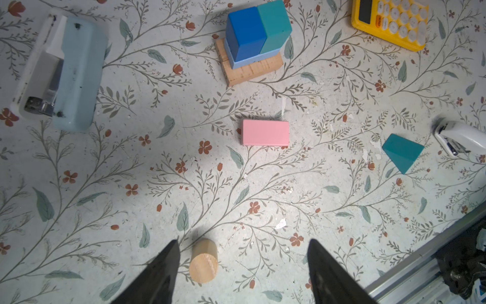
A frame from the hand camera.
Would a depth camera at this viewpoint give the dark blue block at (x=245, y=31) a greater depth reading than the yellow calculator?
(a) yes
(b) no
(b) no
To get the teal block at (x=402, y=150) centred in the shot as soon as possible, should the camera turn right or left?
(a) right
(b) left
(a) right
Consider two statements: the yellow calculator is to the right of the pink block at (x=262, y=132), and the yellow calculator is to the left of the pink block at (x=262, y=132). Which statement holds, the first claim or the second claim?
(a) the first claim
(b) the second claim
(a) the first claim
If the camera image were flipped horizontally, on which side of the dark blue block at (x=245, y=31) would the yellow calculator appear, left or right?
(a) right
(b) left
(b) left
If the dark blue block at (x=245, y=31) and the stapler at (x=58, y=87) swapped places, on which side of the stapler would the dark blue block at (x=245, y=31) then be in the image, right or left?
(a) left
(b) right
(a) left
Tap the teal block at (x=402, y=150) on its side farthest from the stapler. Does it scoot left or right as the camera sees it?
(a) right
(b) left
(b) left
